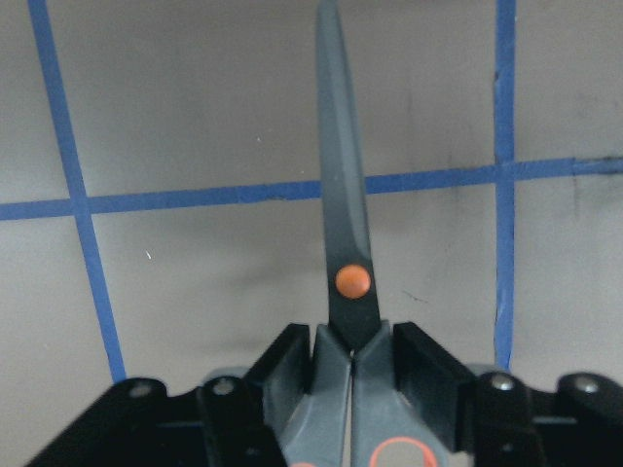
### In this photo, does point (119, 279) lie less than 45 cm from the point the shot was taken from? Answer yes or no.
Yes.

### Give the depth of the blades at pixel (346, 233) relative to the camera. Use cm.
14.1 cm.

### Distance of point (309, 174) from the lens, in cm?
25.5 cm.

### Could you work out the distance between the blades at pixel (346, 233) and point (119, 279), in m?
0.189 m.

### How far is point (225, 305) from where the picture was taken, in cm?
27.7 cm.

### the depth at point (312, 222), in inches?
10.3 in.

